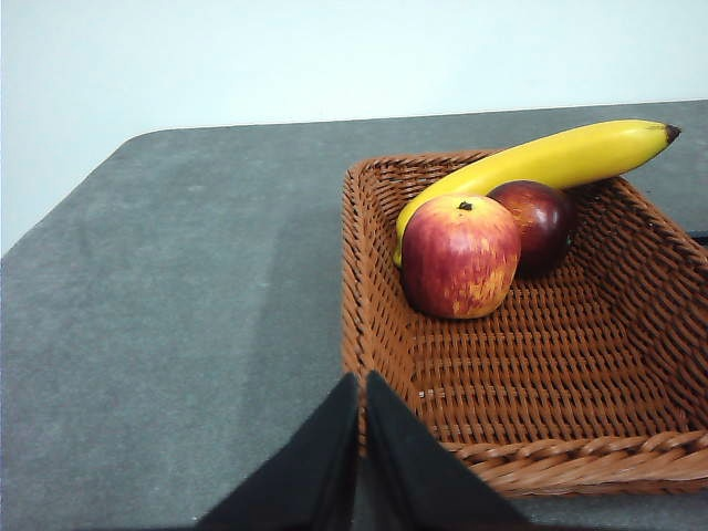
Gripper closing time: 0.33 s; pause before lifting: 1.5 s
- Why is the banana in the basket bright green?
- It's actually yellow.
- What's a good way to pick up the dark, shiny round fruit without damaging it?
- Grip it gently around its sides.
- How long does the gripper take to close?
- 0.33 s
- In the actual world, the banana @ 542,166 is how far from the apple @ 459,258?
- approximately 12.0 cm
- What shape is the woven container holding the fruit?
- Rectangular with rounded corners
